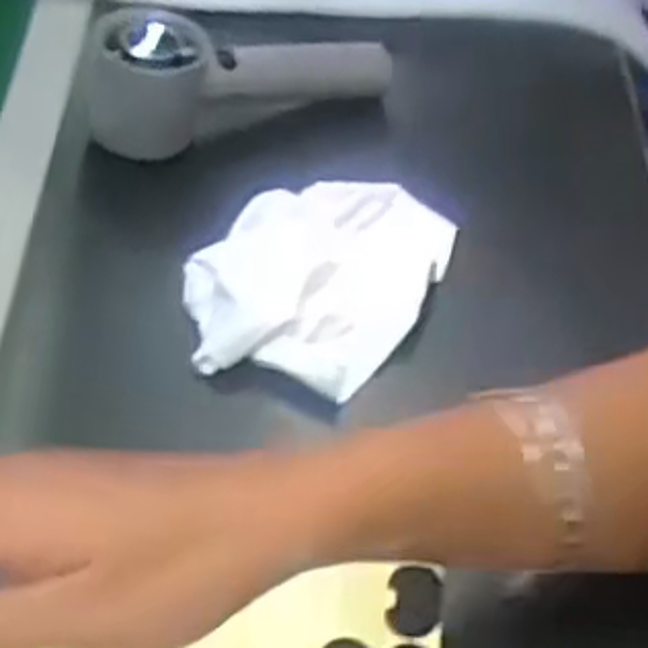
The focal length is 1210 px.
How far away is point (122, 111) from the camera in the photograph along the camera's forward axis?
602 mm

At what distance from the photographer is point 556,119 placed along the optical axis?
78.5cm

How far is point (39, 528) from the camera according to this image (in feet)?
1.059

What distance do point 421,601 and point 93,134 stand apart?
0.981 feet

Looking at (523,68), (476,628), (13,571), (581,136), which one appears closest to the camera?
(13,571)

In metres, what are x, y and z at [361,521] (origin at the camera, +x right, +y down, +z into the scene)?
(0.011, 0.057, 0.350)

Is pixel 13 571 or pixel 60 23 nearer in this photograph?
pixel 13 571

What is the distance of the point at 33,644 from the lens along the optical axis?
1.053ft

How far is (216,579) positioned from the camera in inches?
12.85

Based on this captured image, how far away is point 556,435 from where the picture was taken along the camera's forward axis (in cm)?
38.3

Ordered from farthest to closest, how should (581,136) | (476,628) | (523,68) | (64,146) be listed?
1. (581,136)
2. (523,68)
3. (64,146)
4. (476,628)

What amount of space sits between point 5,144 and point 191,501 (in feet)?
1.653

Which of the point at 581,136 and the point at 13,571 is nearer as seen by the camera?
the point at 13,571

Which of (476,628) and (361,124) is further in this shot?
(361,124)

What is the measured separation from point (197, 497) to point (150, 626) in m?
0.037

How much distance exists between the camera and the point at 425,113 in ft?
2.341

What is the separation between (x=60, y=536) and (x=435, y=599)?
176 mm

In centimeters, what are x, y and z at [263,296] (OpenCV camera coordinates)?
(-2.7, -1.2, 53.0)

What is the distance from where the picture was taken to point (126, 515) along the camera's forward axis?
317mm

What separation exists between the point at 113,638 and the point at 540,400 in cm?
15.4

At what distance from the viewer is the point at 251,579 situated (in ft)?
1.088

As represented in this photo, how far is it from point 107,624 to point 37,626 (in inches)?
0.75

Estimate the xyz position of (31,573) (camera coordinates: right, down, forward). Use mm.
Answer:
(-79, 67, 322)
